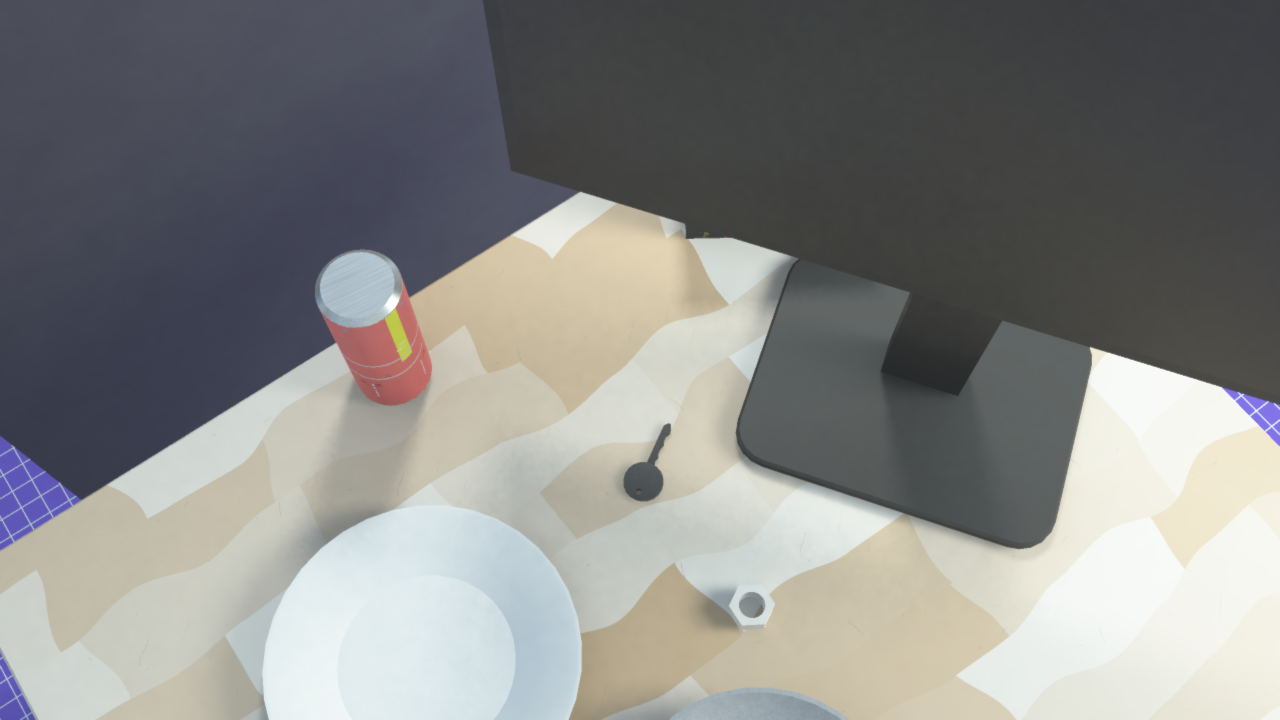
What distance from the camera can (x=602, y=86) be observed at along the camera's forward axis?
694 millimetres

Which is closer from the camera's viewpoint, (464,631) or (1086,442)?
(464,631)

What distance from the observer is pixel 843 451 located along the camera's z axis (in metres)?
0.880

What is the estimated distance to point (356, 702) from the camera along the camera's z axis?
0.818 meters

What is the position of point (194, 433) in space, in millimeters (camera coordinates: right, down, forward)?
(-305, 50, 896)

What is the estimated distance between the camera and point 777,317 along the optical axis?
3.021 ft

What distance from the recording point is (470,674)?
0.826 metres

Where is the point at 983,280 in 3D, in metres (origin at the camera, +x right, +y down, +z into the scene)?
(0.193, -0.045, 0.736)

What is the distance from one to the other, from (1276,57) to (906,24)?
148mm

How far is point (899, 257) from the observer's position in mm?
744

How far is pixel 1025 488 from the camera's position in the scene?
87.0 centimetres

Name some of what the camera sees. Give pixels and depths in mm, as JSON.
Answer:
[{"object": "monitor", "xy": [940, 199], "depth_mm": 680}, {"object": "can", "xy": [374, 326], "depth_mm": 789}]

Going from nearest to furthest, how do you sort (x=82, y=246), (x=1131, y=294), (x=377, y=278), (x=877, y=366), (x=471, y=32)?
(x=1131, y=294), (x=377, y=278), (x=877, y=366), (x=82, y=246), (x=471, y=32)

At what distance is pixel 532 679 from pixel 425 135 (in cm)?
69.2

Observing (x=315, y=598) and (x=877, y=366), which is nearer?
(x=315, y=598)

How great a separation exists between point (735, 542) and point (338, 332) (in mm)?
291

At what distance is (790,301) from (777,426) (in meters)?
0.096

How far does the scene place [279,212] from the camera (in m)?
1.288
